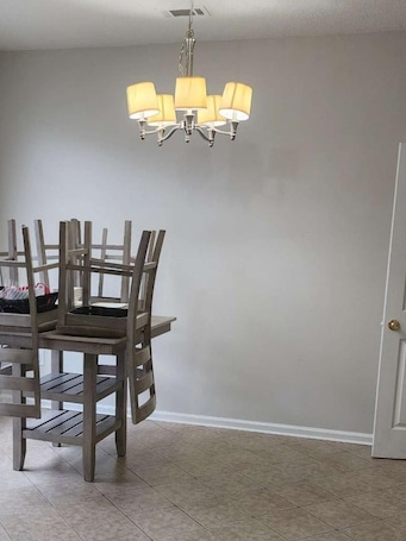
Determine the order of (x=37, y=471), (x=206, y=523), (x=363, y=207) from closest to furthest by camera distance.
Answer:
1. (x=206, y=523)
2. (x=37, y=471)
3. (x=363, y=207)

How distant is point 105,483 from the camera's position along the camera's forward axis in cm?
359

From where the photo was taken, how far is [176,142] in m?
4.72

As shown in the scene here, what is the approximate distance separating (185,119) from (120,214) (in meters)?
1.51

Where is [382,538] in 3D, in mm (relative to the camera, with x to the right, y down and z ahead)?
(895, 1328, 3065)

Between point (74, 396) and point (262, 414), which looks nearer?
point (74, 396)

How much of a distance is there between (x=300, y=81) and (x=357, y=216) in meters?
0.97

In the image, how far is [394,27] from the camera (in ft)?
14.0

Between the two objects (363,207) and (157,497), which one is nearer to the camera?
(157,497)

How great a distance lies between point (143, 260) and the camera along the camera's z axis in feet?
11.1

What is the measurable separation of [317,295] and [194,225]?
39.8 inches

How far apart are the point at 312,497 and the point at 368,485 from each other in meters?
0.41

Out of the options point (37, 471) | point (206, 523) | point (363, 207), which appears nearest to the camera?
point (206, 523)

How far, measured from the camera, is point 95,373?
355 cm

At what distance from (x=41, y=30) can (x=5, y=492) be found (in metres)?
2.99

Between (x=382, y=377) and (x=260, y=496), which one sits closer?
(x=260, y=496)

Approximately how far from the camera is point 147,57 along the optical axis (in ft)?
15.5

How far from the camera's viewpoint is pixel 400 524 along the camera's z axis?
3.22 m

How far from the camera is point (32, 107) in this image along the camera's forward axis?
4.98 meters

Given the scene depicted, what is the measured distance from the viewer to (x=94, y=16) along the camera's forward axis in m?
4.08

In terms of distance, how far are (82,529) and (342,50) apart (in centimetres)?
338

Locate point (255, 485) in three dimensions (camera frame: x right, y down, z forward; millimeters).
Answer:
(312, 1274, 3665)

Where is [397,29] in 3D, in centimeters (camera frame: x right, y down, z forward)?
(120, -148, 428)
